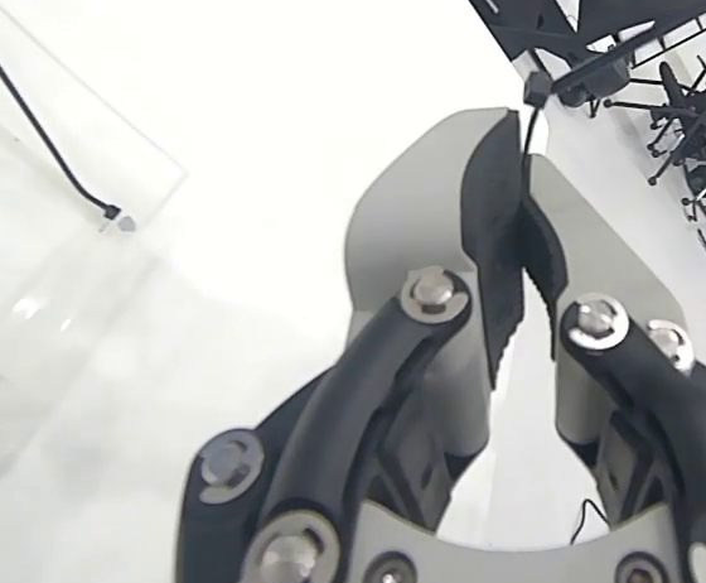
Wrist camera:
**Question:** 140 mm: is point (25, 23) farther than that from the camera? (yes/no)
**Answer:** Yes

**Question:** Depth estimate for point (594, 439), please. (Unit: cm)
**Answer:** 9.0 cm, roughly.

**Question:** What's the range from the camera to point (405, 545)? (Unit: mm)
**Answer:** I'd say 69 mm.

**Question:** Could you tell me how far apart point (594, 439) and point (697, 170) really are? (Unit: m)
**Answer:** Just about 4.512 m.

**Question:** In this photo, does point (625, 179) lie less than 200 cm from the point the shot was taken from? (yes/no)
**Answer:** No

